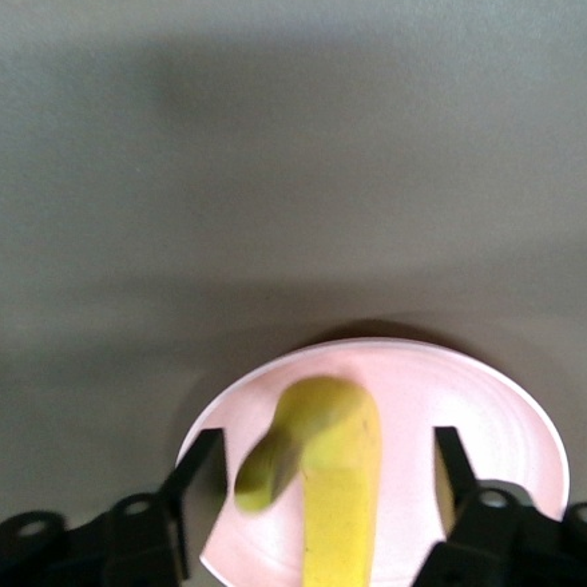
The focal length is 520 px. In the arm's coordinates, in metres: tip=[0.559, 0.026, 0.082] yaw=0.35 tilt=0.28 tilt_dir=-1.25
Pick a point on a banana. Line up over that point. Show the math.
Banana: at (324, 433)
Going straight down, the gripper lands at: (334, 401)
Error right in the image ≈ -0.003 m
Error up in the image ≈ -0.006 m
Image right, in the arm's axes = (cos(yaw), sin(yaw)) = (cos(0.35), sin(0.35)) = (0.939, 0.343)
Image up, in the arm's axes = (-sin(yaw), cos(yaw)) = (-0.343, 0.939)
Move = error right × image right + error up × image up = -0.003 × (0.939, 0.343) + (-0.006) × (-0.343, 0.939) = (-0.001, -0.007) m
Goal = tip + move = (0.559, 0.026) + (-0.001, -0.007) = (0.558, 0.019) m
Length of the move = √((-0.001)² + (-0.007)²) = 0.007 m
Lined up already (within 0.02 m)? 0.007 < 0.02, so yes
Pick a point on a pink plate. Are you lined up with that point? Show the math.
Pink plate: at (424, 387)
Going straight down, the gripper lands at: (334, 401)
Error right in the image ≈ 0.039 m
Error up in the image ≈ -0.029 m, ignoring height (the point only appears above the landing spot because of the viewpoint)
Image right, in the arm's axes = (cos(yaw), sin(yaw)) = (cos(0.35), sin(0.35)) = (0.939, 0.343)
Image up, in the arm's axes = (-sin(yaw), cos(yaw)) = (-0.343, 0.939)
Move = error right × image right + error up × image up = 0.039 × (0.939, 0.343) + (-0.029) × (-0.343, 0.939) = (0.047, -0.014) m
Goal = tip + move = (0.559, 0.026) + (0.047, -0.014) = (0.606, 0.012) m
Length of the move = √(0.047² + (-0.014)²) = 0.049 m
Lined up (within 0.02 m)? 0.049 ≥ 0.02, so no
